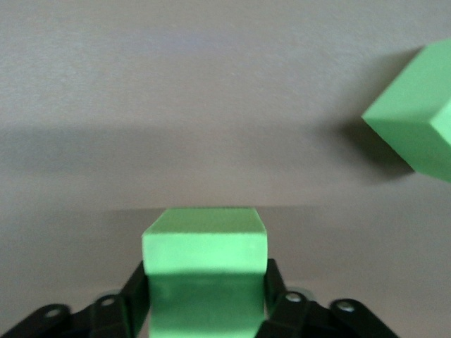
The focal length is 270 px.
Prompt: Locate the free green block with one point. It may not be in the frame, in which case answer "none".
Response: column 415, row 134

